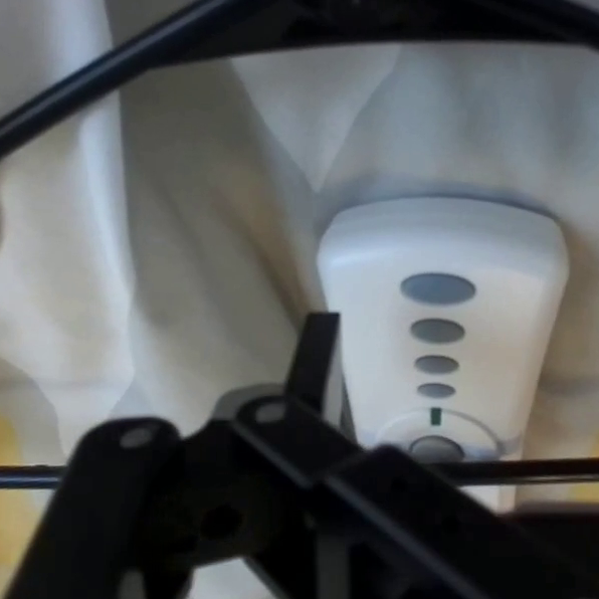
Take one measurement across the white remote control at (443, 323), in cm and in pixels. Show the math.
Physical span ≈ 7.1 cm
Edge pixels: (443, 198), (443, 460)
Span in the image = 460 - 198 = 262 px
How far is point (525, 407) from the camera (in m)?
0.192
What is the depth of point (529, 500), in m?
0.234
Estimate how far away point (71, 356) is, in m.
0.206
